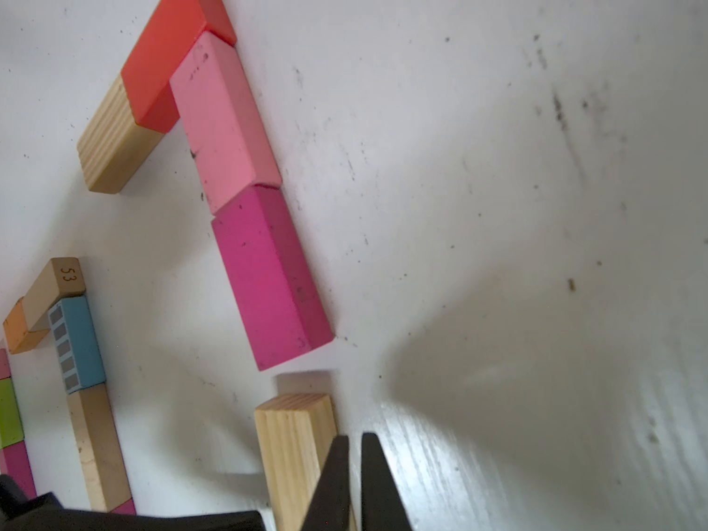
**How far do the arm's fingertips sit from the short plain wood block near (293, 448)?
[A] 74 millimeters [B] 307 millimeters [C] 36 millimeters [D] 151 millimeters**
[C] 36 millimeters

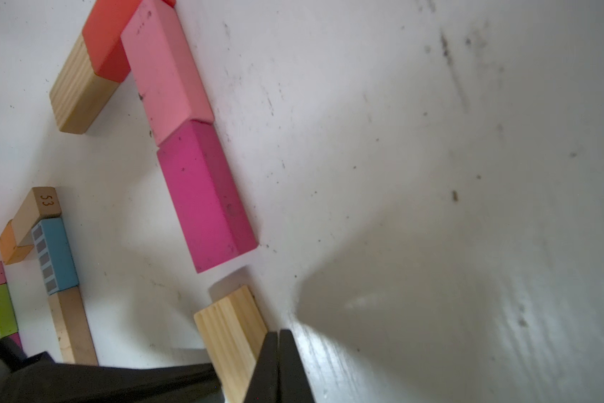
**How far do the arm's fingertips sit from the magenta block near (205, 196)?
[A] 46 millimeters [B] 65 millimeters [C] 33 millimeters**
[B] 65 millimeters

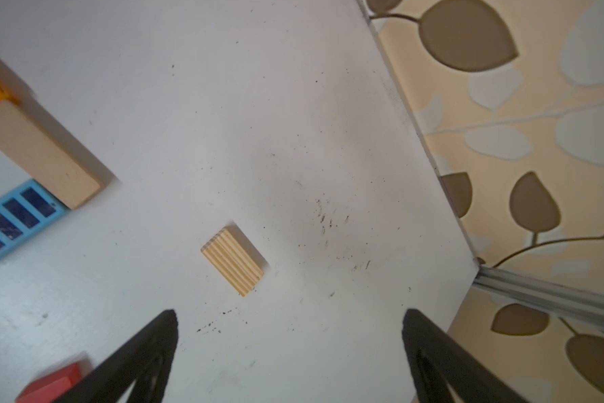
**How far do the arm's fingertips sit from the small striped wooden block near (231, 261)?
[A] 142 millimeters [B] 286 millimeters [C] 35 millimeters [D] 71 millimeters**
[A] 142 millimeters

